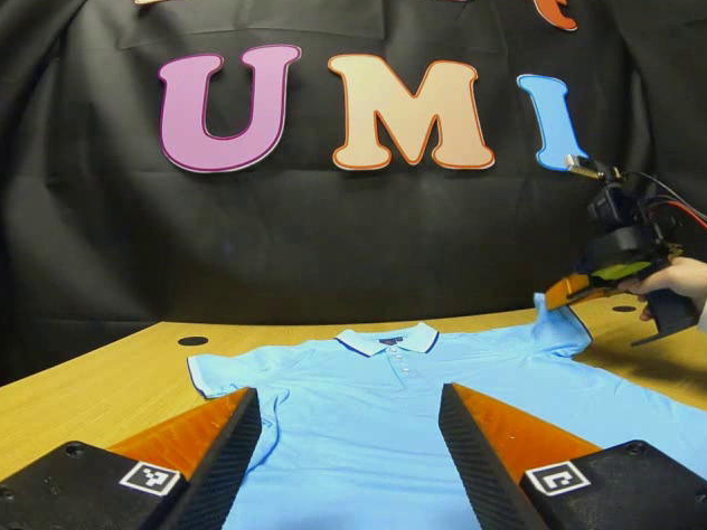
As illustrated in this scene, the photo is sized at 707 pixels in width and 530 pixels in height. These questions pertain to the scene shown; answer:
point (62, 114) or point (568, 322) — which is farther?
point (62, 114)

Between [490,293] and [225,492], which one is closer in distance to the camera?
[225,492]

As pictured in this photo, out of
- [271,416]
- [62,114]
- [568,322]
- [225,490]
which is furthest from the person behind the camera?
[62,114]

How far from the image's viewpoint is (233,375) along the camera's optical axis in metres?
0.389

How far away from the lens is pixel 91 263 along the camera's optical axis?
59.7 centimetres

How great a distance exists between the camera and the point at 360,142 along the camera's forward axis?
2.128 ft

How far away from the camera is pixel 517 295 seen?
69.7 centimetres

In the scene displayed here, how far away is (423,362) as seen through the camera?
0.426 m

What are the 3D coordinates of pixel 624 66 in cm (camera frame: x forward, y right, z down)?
(65.6, 80.1, -64.2)

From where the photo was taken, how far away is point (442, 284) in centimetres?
68.4

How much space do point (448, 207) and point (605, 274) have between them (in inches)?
16.05

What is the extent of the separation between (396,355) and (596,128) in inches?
30.18

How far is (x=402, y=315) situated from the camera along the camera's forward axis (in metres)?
0.687

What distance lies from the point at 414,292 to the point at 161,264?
0.507 metres

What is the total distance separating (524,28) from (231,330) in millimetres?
1053

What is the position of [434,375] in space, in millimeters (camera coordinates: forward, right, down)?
(379, 91, 142)

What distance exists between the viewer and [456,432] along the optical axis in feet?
0.397
